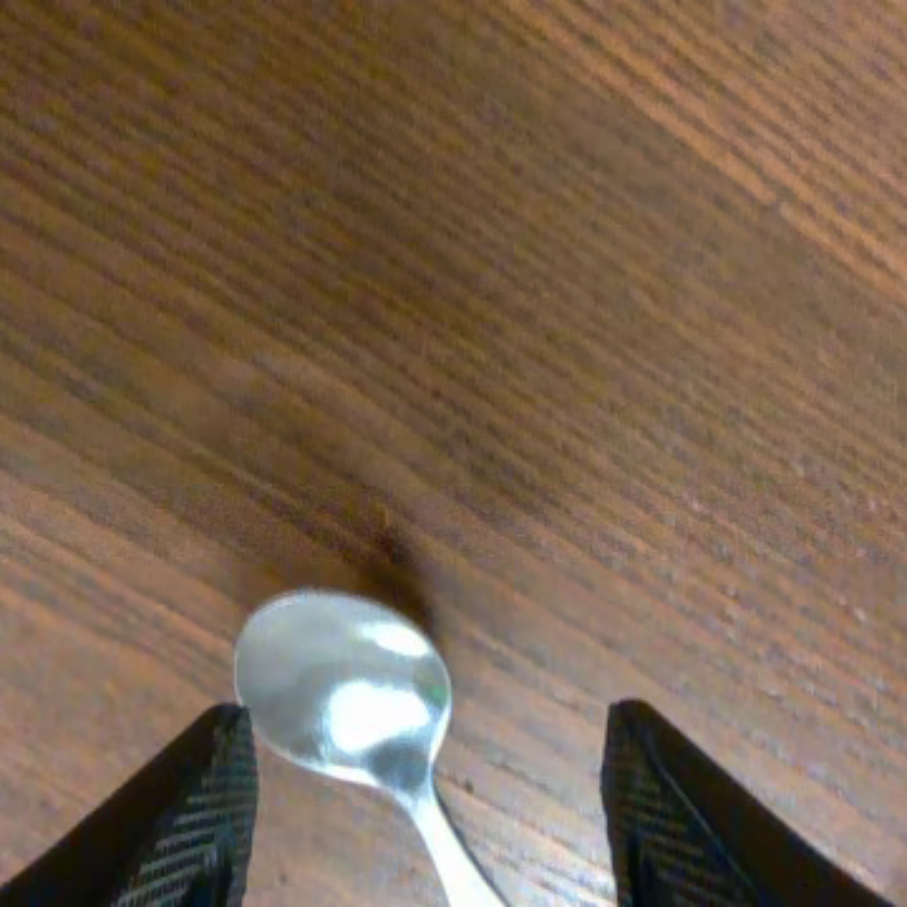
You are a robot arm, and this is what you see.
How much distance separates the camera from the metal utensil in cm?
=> About 11.5 cm
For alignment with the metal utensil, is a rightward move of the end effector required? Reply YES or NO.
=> NO
